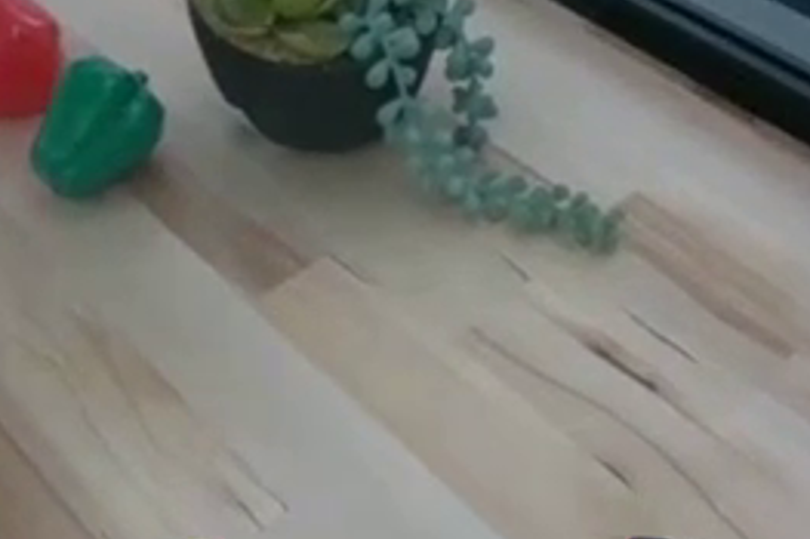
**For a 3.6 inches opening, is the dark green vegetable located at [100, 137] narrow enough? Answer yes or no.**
yes

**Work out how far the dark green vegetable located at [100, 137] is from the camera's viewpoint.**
15.2 inches

